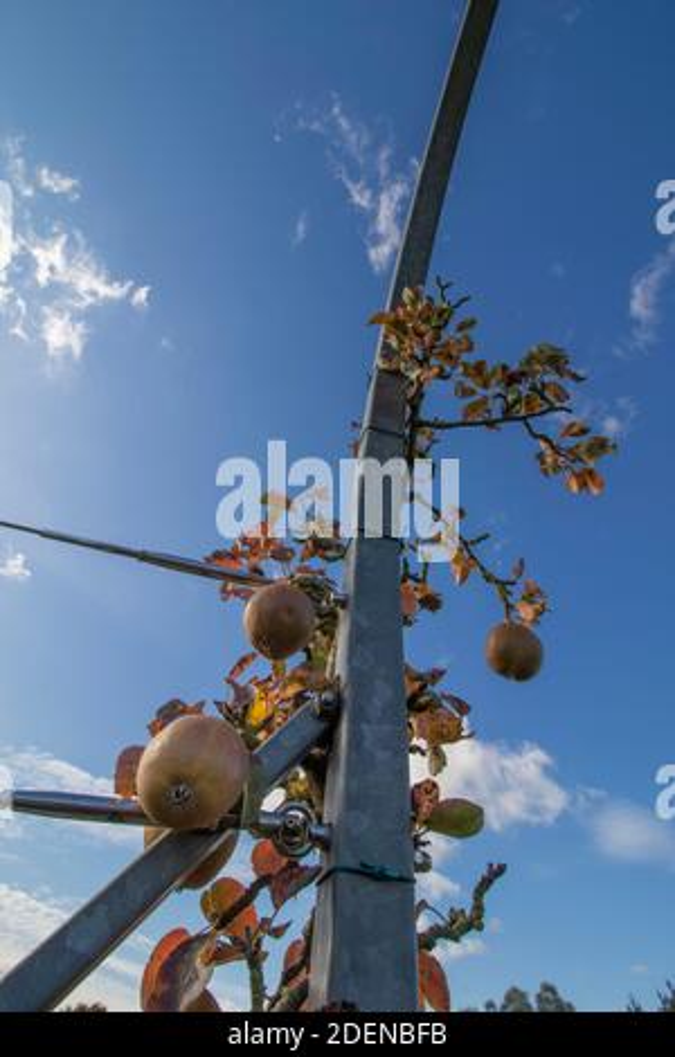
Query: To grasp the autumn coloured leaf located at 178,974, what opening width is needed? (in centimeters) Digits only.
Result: 4.4
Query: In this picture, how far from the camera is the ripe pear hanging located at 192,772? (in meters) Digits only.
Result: 0.606
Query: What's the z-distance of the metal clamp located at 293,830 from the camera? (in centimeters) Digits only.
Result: 64.2
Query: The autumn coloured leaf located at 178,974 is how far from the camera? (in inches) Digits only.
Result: 26.4
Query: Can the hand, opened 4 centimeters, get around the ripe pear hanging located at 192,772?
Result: No
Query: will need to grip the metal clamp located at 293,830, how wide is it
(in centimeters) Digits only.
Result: 4.0
